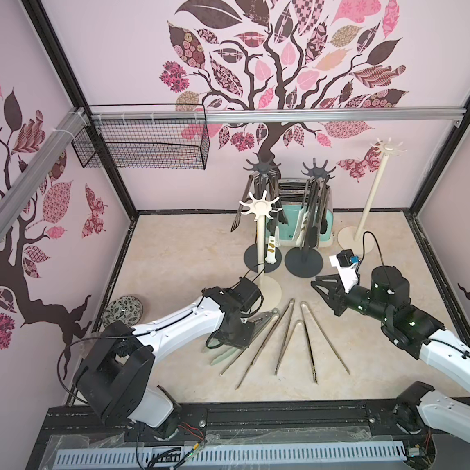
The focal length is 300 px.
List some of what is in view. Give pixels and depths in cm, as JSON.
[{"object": "grey utensil rack", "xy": [307, 261], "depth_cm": 107.1}, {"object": "white handled tongs", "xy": [274, 241], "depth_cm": 73.6}, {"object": "steel tongs white tips", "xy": [300, 232], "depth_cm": 86.1}, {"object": "steel tongs", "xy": [303, 305], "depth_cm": 96.6}, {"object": "short steel tongs", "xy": [299, 322], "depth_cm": 92.5}, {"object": "slim steel tongs", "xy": [285, 331], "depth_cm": 89.5}]
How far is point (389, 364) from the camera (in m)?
0.86
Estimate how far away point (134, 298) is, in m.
0.92
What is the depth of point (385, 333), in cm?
59.0
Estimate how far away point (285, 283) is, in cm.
101.8
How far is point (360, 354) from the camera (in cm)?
87.2
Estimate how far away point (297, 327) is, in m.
0.92
